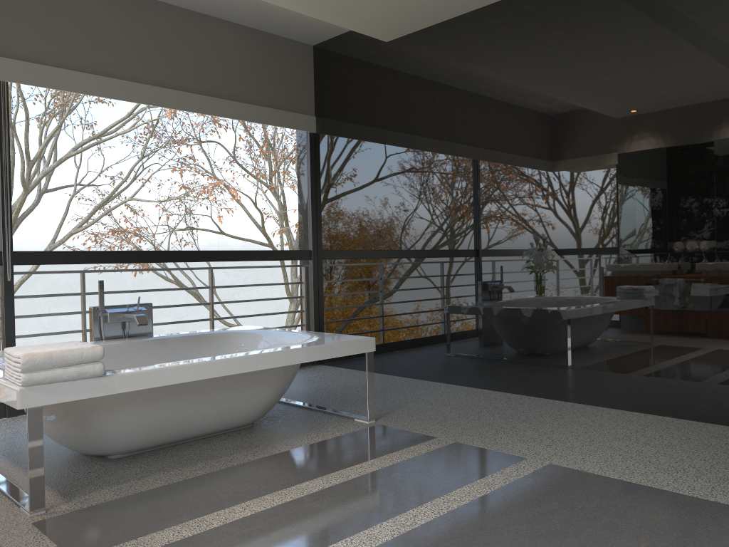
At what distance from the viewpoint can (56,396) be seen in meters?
2.51

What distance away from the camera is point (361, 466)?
2.95 metres

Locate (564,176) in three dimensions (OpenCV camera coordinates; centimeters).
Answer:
(131, -59, 415)

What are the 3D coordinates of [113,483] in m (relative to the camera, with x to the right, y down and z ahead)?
(-1.11, 0.96, 2.79)

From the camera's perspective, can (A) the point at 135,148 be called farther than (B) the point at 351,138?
Yes

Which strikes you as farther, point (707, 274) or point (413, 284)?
point (413, 284)

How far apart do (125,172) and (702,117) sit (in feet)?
16.7

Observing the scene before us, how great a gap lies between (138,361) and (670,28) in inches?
147

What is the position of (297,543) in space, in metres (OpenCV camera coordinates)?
(-0.23, 0.94, 2.16)

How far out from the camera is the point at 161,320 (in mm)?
6348

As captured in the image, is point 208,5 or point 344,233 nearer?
point 208,5

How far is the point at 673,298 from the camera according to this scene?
145 inches

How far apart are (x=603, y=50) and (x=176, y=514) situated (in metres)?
3.54

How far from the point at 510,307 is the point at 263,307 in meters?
3.68

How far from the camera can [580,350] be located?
410 centimetres

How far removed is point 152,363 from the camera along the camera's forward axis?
395 centimetres

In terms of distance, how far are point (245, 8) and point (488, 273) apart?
2.84 meters

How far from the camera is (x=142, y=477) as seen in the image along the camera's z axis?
9.41 feet

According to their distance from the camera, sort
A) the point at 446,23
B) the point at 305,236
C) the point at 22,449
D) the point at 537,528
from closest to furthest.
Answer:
the point at 537,528
the point at 22,449
the point at 446,23
the point at 305,236

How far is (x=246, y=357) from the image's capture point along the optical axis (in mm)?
3137

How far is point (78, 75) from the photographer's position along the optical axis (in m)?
4.40

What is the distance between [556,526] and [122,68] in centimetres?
418

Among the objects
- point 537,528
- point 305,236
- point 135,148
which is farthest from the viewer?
point 305,236
